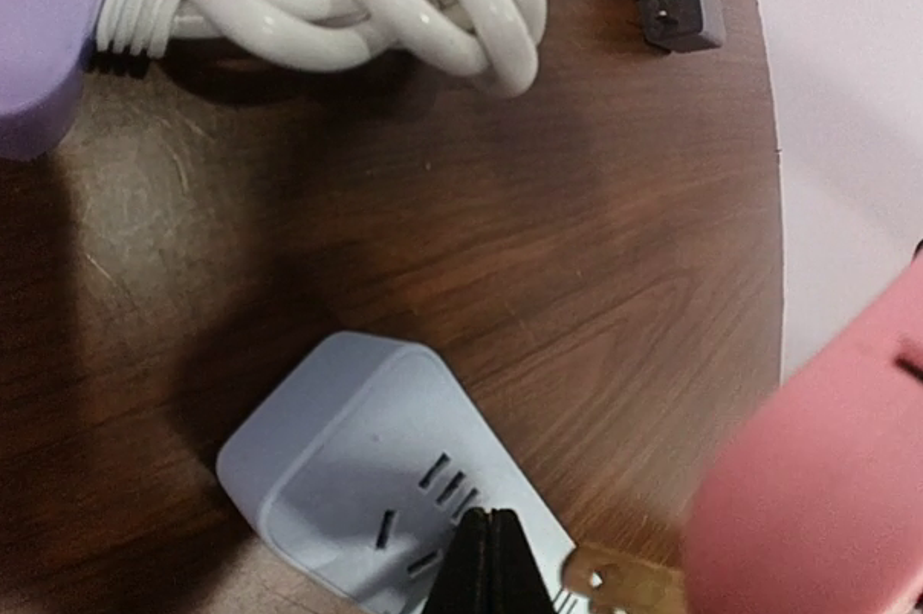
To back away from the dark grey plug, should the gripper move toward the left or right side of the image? Left
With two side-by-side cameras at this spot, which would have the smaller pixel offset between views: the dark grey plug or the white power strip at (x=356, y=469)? The dark grey plug
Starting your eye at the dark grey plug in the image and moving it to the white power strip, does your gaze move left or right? Left
